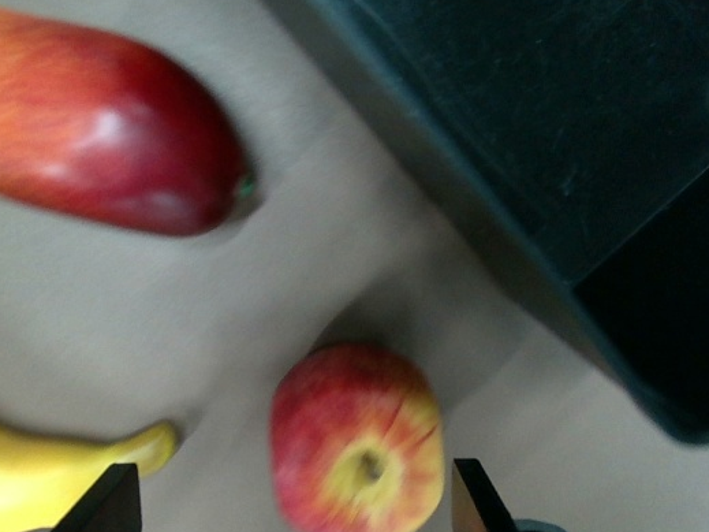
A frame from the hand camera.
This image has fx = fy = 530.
The distance from the camera to point (588, 19) is 22.2 centimeters.
Point (215, 12) has a depth from the camera of 20.4 centimeters.
Point (660, 115) is at a depth of 23.3 centimeters.
How much farther point (339, 278) is than point (156, 193) from the camera: 6.4 centimeters.
Along the camera's viewing axis, point (537, 469) is 25.8 centimeters out.
In this image, the depth of point (674, 197) is roughly 24.1 centimeters.
